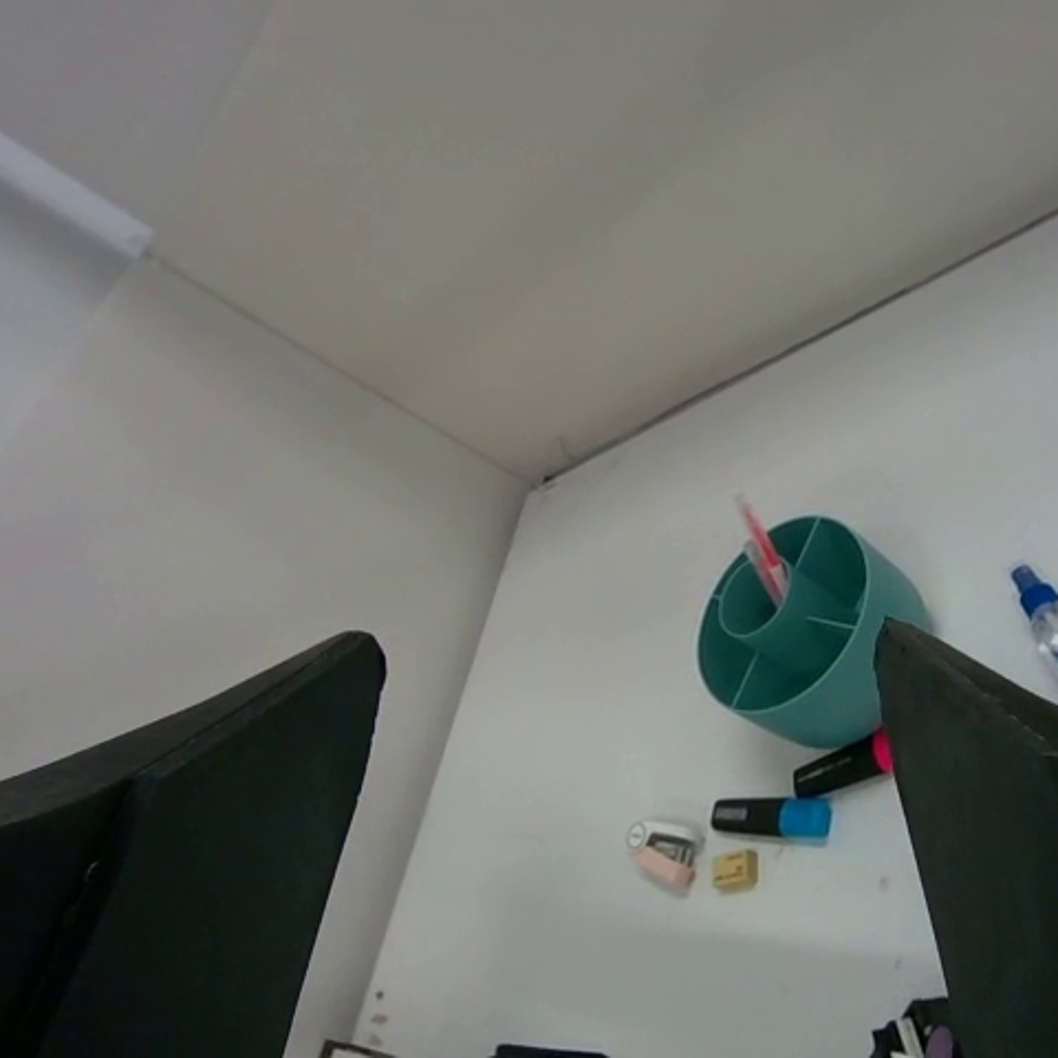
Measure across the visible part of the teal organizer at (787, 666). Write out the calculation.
True span ≈ 14.4 cm
Edge pixels: (761, 726), (859, 536)
Span in pixels = √((859 - 761)² + (726 - 536)²) = 214 px
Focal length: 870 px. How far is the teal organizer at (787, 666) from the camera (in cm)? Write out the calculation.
Distance = focal length · true span / span in pixels = 870 · 14.4 / 214 = 58.5 cm
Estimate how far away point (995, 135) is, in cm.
69.6
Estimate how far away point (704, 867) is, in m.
0.65
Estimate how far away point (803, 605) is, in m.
0.56
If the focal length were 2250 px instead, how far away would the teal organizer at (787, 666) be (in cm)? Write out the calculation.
Distance = focal length · true span / span in pixels = 2250 · 14.4 / 214 = 151.4 cm
